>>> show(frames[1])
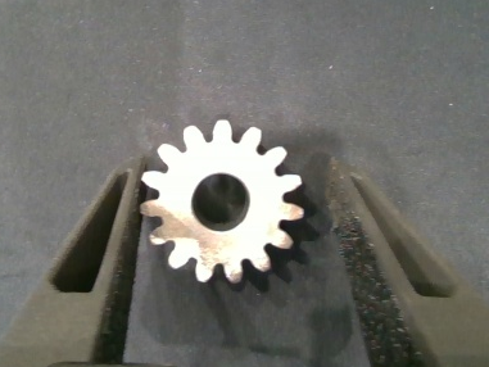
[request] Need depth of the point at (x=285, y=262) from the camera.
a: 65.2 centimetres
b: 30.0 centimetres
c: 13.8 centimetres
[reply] c: 13.8 centimetres
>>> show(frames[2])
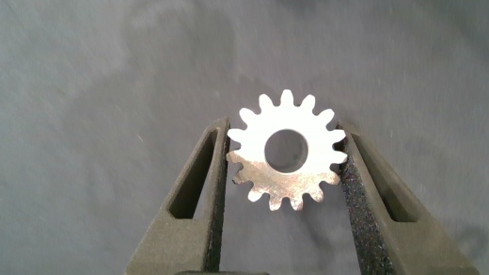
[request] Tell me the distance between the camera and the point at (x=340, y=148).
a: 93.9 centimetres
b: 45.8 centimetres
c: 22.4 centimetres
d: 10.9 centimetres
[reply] d: 10.9 centimetres
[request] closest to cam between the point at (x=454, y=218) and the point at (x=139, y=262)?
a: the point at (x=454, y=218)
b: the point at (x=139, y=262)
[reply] b: the point at (x=139, y=262)
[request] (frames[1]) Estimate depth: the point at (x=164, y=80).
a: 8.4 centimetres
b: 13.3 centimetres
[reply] b: 13.3 centimetres
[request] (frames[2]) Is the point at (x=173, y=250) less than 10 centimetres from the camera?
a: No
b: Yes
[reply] b: Yes
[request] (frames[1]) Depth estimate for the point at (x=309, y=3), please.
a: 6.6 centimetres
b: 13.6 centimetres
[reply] b: 13.6 centimetres
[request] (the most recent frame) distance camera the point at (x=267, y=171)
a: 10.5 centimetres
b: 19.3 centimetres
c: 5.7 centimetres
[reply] a: 10.5 centimetres
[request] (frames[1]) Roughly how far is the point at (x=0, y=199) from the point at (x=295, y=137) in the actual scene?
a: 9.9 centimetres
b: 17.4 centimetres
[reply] a: 9.9 centimetres
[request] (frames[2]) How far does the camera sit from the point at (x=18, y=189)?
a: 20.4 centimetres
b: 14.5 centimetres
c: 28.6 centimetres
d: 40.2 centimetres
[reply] a: 20.4 centimetres
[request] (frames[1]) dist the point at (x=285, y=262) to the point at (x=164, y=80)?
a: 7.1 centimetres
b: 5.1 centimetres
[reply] a: 7.1 centimetres
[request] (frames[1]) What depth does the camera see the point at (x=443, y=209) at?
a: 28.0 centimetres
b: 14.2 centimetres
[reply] b: 14.2 centimetres
